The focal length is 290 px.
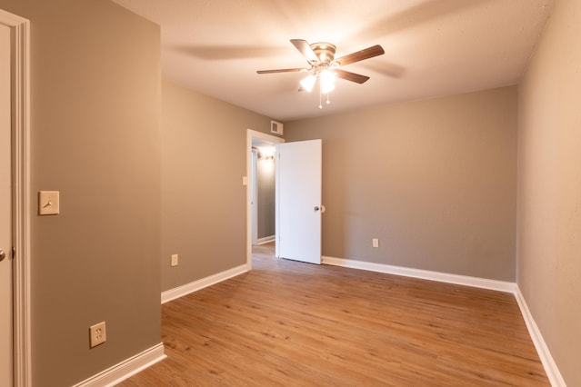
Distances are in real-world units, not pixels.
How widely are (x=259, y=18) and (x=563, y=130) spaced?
2019mm

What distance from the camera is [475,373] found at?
186 cm

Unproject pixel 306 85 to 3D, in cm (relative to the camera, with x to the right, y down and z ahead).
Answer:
(14, -92, 246)

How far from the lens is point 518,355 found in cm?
205

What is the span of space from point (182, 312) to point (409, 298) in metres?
2.36

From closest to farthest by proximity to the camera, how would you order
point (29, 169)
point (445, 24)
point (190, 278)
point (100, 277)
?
1. point (29, 169)
2. point (100, 277)
3. point (445, 24)
4. point (190, 278)

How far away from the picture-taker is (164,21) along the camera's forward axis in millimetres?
2001

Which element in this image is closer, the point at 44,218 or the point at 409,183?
the point at 44,218

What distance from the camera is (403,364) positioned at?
196 cm

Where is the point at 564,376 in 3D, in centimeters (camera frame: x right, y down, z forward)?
(153, 102, 161)

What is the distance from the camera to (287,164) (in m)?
4.75

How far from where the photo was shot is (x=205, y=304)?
2.96 metres

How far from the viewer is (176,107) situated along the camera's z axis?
3159mm

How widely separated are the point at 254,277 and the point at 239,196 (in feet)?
3.66

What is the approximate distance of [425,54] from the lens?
97.4 inches

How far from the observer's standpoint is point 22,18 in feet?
4.59

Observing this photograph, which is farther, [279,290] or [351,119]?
[351,119]

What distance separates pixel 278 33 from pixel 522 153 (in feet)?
8.88

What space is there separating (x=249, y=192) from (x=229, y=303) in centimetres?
166

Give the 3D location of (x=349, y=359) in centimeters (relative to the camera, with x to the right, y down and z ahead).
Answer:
(42, 117, 203)

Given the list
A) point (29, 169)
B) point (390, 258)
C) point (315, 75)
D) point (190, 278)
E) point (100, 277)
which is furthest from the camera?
point (390, 258)

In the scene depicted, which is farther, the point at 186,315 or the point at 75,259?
the point at 186,315

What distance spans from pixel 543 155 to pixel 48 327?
3.33m
